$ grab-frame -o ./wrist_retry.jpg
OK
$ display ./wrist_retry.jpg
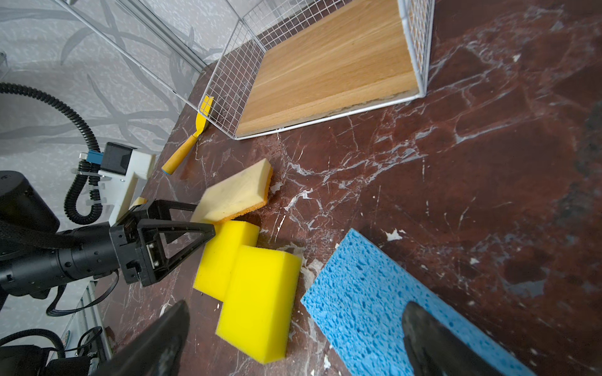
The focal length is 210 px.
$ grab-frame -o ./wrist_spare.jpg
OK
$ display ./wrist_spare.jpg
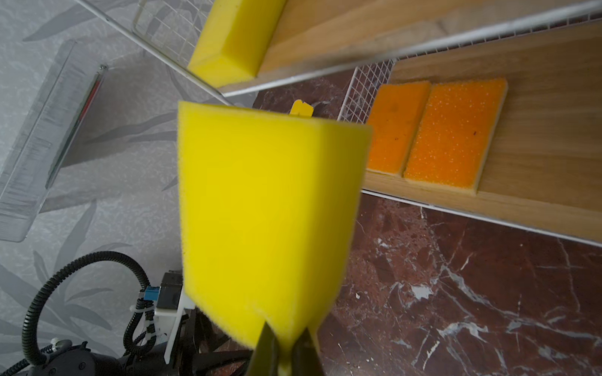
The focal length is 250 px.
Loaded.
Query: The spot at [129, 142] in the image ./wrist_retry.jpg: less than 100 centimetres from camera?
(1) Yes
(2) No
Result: 1
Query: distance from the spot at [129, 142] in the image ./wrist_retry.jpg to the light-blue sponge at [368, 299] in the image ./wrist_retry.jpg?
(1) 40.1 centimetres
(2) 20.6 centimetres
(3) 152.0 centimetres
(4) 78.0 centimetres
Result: 4
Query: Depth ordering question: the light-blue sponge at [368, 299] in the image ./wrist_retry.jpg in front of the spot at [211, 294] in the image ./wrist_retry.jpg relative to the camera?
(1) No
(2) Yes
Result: 2
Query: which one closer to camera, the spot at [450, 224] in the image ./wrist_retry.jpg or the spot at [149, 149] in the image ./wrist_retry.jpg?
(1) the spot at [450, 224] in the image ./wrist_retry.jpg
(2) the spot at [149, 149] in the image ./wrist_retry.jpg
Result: 1
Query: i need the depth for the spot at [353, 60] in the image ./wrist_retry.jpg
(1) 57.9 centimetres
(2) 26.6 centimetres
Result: 2
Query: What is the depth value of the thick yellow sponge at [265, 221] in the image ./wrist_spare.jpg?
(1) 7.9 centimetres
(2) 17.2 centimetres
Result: 1
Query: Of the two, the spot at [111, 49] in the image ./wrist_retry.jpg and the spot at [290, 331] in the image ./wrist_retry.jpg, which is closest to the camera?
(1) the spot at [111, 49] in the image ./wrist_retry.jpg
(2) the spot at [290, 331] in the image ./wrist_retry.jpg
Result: 2
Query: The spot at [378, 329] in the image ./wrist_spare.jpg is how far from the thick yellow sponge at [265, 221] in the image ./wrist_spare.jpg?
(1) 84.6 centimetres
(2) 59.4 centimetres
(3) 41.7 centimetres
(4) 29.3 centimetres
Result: 4
